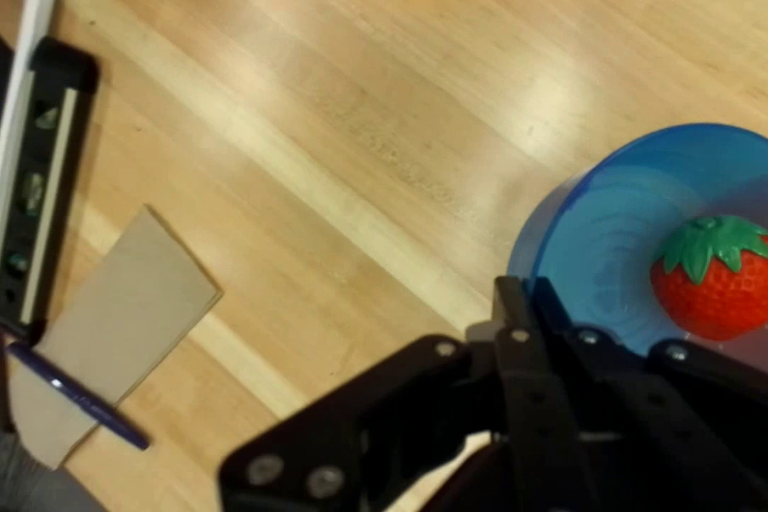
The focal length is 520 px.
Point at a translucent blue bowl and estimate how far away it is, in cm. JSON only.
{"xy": [594, 220], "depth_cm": 20.2}
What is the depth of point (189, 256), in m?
0.361
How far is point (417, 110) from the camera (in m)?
0.299
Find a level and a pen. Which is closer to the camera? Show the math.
Level: pixel (44, 191), depth ≈ 36.4 cm
Pen: pixel (80, 399), depth ≈ 40.1 cm
Compare the depths: 36.4 < 40.1
Closer: level
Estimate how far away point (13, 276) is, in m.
0.390
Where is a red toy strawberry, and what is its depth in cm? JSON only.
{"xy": [723, 291], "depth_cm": 18.2}
